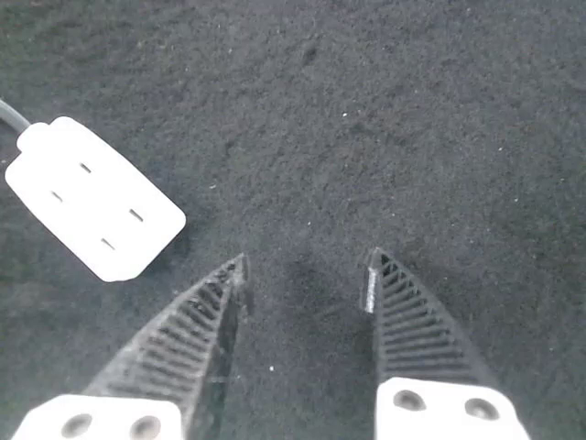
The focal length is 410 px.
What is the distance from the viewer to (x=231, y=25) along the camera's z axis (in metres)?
0.15

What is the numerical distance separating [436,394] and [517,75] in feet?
0.42

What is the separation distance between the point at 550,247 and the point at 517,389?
51 mm

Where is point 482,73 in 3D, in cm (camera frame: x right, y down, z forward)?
(7.1, -5.1, 15.3)

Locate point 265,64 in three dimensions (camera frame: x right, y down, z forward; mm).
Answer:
(-8, -53, 149)

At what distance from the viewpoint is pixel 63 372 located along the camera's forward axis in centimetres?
13.9

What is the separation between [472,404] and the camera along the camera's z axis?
0.249 feet

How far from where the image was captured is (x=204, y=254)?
0.14 metres

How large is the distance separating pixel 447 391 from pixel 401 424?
0.01 meters

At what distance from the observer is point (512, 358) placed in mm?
148

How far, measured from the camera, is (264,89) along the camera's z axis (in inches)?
5.84

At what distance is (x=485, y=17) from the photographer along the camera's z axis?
155mm

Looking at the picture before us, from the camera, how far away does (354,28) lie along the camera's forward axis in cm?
15.1

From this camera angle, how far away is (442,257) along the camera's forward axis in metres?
0.15

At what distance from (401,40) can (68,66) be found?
0.12 meters

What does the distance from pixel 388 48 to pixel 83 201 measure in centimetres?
11.7

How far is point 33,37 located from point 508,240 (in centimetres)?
18.2

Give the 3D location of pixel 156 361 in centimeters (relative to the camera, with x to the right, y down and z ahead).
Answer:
(-2.7, 3.1, 8.6)
